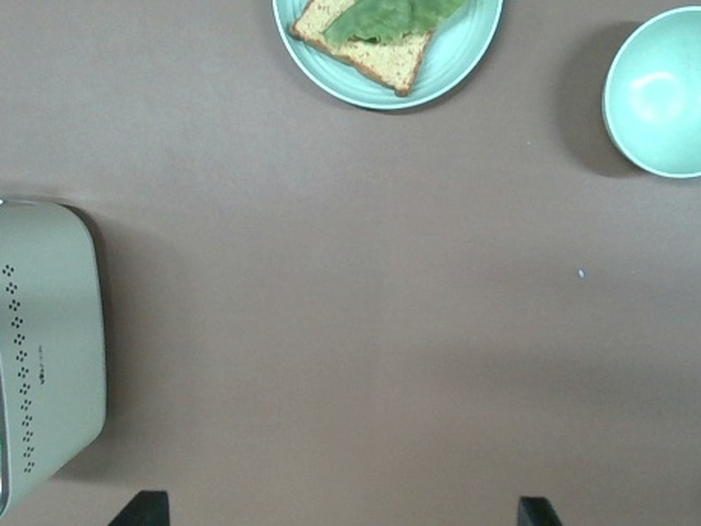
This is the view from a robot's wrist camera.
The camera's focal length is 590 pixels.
what is distance of the spot at pixel <157, 449> to the camera
Report lengths in centimeters.
The distance between the lens and the spot at pixel <157, 449> is 61.6 cm.
Let me know the depth of the spot at pixel <620, 116>. Report lengths in centimeters.
In this image, the depth of the spot at pixel <620, 116> is roughly 51.8 cm.
Let me know the depth of the spot at pixel <113, 497>. Report lengths in centimeters.
The spot at pixel <113, 497> appears at a camera distance of 62.7 cm.
